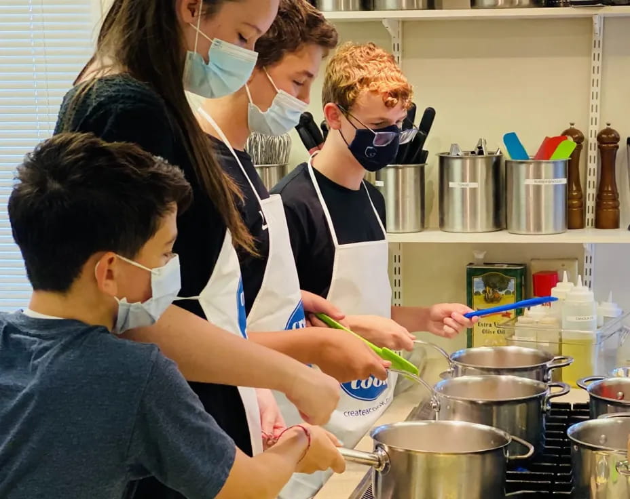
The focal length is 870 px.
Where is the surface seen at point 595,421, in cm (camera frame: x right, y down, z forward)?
(41, 25, 128)

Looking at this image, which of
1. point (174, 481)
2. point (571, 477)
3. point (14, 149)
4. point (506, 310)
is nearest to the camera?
point (174, 481)

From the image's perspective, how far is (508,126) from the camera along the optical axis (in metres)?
2.52

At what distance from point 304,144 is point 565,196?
0.72 m

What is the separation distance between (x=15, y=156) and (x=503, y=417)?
74.6 inches

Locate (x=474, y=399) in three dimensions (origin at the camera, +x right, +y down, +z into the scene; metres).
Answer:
(0.25, 0.24, 1.37)

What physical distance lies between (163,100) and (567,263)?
175 centimetres

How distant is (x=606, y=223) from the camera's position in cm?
240

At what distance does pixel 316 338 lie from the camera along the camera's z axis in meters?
1.43

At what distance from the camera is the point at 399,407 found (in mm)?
2076

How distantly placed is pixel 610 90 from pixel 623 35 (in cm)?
15

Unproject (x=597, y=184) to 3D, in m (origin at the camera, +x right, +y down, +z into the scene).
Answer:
(0.80, -0.18, 2.45)

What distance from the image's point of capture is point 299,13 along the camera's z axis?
155cm

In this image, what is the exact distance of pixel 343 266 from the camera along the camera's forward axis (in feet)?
6.33

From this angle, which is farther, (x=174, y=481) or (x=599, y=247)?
(x=599, y=247)

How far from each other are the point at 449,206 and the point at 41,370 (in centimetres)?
166

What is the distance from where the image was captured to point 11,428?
863 millimetres

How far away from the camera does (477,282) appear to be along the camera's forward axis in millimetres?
2473

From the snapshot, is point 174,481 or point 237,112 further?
point 237,112

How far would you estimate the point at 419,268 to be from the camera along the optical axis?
2623 millimetres

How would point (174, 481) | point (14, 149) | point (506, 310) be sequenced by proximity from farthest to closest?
point (14, 149), point (506, 310), point (174, 481)

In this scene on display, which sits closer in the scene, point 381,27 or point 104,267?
point 104,267

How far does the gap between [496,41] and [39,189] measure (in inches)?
73.1
